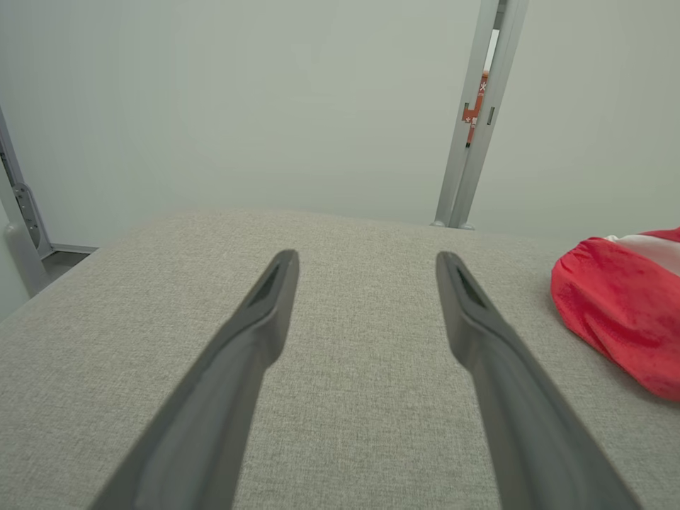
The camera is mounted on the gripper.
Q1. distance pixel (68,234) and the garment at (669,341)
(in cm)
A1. about 114.2 centimetres

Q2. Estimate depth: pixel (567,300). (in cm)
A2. about 29.7 centimetres

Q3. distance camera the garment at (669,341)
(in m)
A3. about 0.230 metres

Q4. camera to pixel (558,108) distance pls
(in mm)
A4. about 654 millimetres

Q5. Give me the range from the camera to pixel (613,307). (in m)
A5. about 0.268 metres

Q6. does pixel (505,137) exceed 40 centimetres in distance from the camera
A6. yes

